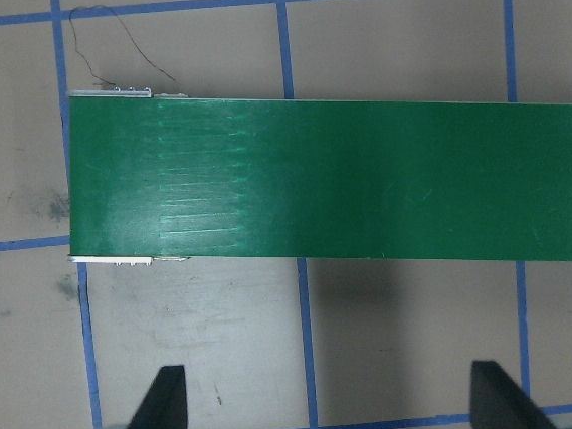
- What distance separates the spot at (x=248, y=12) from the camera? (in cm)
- The estimated depth of the spot at (x=248, y=12) from the camera is 49.9 cm.
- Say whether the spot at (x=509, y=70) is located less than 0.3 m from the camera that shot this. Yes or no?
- No
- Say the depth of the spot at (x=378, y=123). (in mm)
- The spot at (x=378, y=123) sits 442 mm from the camera.
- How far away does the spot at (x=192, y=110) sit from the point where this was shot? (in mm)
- Looking through the camera, the spot at (x=192, y=110) is about 437 mm away.
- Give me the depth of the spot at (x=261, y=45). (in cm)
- The estimated depth of the spot at (x=261, y=45) from the camera is 50.2 cm.
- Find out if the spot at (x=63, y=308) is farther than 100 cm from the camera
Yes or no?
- No
